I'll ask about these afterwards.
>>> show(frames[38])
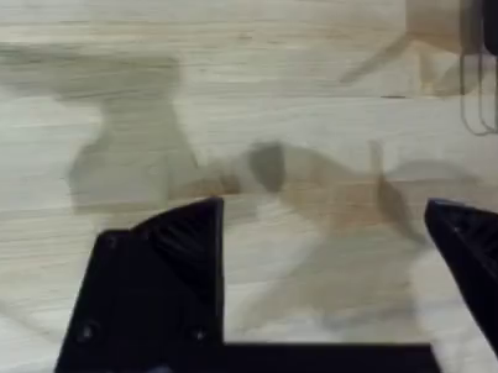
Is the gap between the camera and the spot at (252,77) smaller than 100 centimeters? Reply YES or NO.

YES.

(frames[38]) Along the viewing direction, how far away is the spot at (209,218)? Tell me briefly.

Depth: 16.7 centimeters.

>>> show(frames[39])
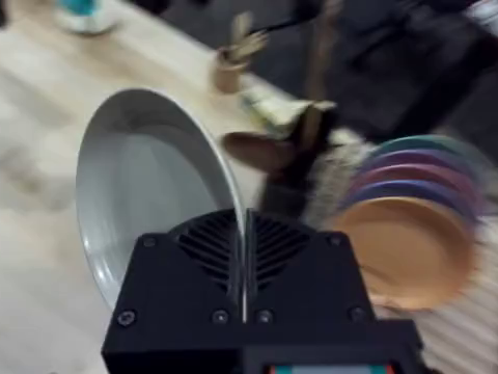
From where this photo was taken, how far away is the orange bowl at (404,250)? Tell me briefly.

About 48.1 centimeters from the camera.

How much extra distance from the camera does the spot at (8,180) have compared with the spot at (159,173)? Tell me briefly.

27.3 centimeters.

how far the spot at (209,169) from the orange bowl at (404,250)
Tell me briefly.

My estimate is 35.7 centimeters.

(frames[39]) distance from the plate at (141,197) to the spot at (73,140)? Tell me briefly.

My estimate is 38.3 centimeters.

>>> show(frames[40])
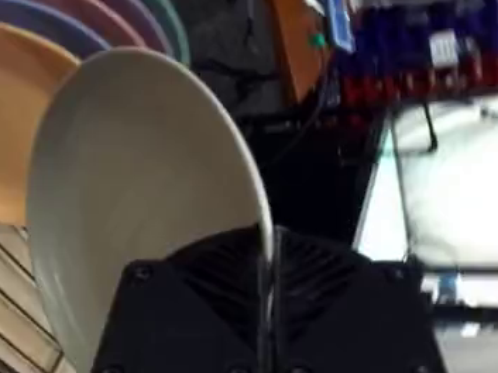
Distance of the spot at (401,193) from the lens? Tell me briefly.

311.1 centimeters from the camera.

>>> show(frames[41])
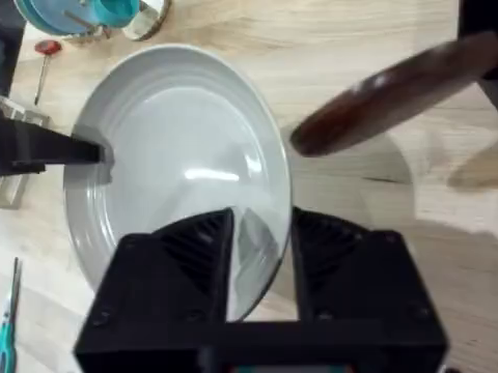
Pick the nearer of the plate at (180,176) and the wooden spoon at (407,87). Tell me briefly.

The wooden spoon is closest.

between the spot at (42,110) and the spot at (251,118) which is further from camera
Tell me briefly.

It's the spot at (42,110).

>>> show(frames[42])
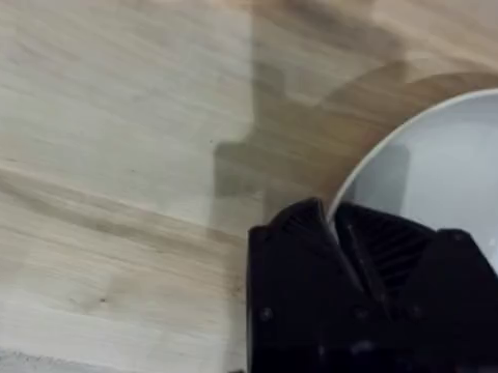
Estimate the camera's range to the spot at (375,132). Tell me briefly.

Depth: 21.4 centimeters.

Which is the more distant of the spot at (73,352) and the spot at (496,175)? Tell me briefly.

That's the spot at (73,352).

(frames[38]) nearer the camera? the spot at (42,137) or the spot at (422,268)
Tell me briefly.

The spot at (42,137), by the look of it.

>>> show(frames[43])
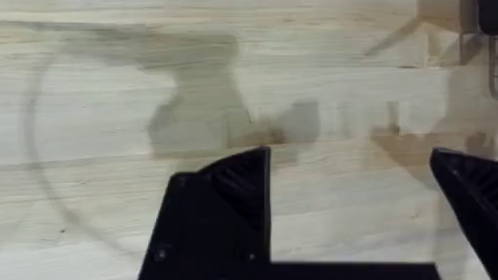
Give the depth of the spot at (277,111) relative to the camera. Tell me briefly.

The spot at (277,111) sits about 43.1 centimeters away.

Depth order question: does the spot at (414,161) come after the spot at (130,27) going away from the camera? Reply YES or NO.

YES.

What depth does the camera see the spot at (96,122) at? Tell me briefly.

38.4 centimeters.

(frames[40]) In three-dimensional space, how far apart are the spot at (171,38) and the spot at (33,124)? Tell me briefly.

That's roughly 12.1 centimeters.

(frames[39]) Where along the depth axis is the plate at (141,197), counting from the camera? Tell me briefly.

23.3 centimeters, roughly.

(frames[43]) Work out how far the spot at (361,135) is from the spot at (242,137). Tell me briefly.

My estimate is 16.2 centimeters.

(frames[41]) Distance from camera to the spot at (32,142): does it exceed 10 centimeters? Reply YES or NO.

YES.

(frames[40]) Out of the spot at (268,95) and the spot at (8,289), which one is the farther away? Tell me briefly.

the spot at (268,95)

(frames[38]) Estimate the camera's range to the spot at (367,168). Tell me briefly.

That's 48.9 centimeters.

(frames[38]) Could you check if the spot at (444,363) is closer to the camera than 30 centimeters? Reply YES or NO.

NO.

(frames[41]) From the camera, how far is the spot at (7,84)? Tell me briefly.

168.4 centimeters from the camera.

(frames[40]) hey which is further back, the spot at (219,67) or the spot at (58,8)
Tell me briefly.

I'd go with the spot at (219,67).

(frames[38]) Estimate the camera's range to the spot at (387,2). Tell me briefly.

About 47.7 centimeters.

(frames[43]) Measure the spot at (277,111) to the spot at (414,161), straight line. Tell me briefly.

It comes to 21.5 centimeters.

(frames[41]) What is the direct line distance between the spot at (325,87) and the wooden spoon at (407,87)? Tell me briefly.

It's about 28.9 centimeters.

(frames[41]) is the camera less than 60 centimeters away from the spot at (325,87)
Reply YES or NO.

YES.

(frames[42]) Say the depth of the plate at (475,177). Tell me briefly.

Close to 21.8 centimeters.

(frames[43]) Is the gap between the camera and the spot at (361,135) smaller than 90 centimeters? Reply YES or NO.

YES.

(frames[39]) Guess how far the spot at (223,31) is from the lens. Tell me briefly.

Somewhere near 224.2 centimeters.

